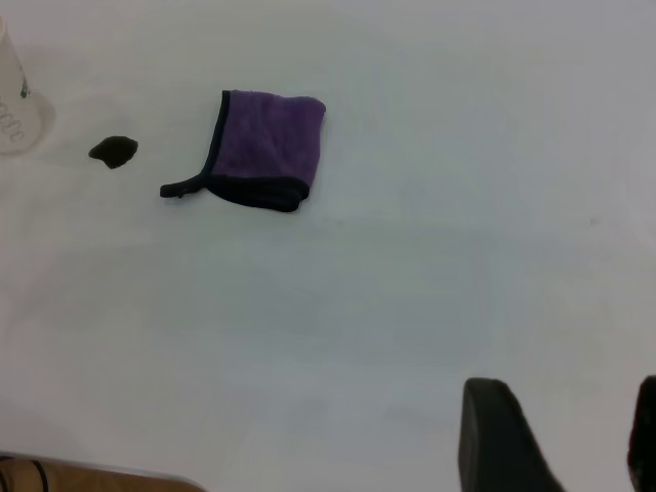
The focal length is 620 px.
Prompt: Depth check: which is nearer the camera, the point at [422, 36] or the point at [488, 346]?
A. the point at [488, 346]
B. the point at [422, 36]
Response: A

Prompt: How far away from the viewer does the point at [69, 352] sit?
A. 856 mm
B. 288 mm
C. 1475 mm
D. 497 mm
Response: D

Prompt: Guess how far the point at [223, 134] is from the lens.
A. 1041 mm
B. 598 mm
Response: B

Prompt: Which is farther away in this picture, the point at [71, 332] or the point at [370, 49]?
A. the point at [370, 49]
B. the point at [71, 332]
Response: A

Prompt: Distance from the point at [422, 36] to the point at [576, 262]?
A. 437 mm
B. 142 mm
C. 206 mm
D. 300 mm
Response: D

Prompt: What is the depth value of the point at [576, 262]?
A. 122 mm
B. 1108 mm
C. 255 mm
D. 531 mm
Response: D

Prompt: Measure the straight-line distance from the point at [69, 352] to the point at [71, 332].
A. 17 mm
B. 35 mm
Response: A

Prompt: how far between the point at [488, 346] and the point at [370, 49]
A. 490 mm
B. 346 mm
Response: B

